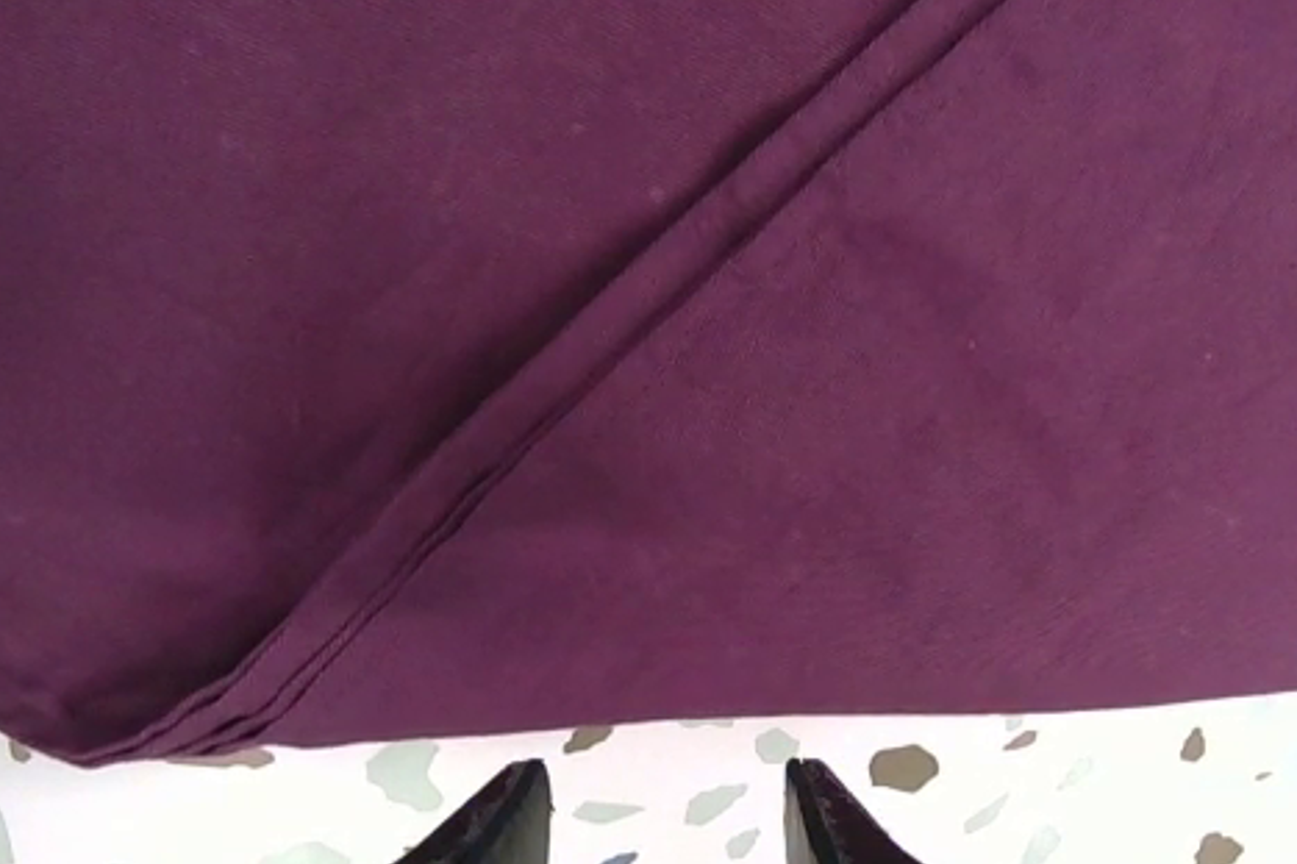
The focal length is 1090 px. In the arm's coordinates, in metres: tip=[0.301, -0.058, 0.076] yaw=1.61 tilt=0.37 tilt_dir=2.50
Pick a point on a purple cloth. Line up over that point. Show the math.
Purple cloth: pixel (373, 329)
Going straight down, the gripper lands at: (600, 554)
Gap right in the picture: about -0.032 m
Gap up in the picture: about 0.045 m
Picture right, in the arm's axes = (cos(yaw), sin(yaw)) = (cos(1.61), sin(1.61)) = (-0.039, 0.999)
Picture up, in the arm's axes = (-sin(yaw), cos(yaw)) = (-0.999, -0.039)
Move = gap right * picture right + gap up * picture up = -0.032 * (-0.039, 0.999) + 0.045 * (-0.999, -0.039) = (-0.044, -0.034) m
New position = tip + move = (0.301, -0.058) + (-0.044, -0.034) = (0.257, -0.092) m
Distance to move = sqrt((-0.044)^2 + (-0.034)^2) = 0.056 m
Lined up already (within 0.02 m)? 0.056 >= 0.02, so no
